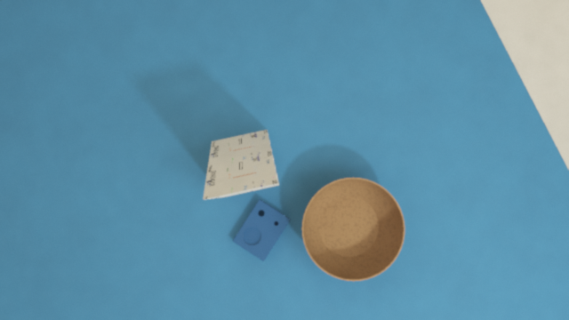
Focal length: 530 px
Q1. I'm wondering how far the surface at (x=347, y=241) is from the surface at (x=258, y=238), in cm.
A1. 11.4

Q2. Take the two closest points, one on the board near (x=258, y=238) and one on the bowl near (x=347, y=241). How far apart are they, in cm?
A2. 2.5

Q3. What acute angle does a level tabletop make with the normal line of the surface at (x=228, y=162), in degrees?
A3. 23

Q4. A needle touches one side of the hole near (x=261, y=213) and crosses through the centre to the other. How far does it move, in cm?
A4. 0.8

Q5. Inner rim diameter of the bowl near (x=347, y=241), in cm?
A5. 12.0

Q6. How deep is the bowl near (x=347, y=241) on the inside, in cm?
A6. 4.7

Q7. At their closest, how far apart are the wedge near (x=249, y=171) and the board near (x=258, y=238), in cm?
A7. 1.2

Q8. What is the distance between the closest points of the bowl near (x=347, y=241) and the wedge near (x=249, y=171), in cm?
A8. 4.2

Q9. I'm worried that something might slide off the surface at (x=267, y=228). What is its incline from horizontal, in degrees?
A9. 0

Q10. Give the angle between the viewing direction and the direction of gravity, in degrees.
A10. 3

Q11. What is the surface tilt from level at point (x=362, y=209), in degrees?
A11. 0

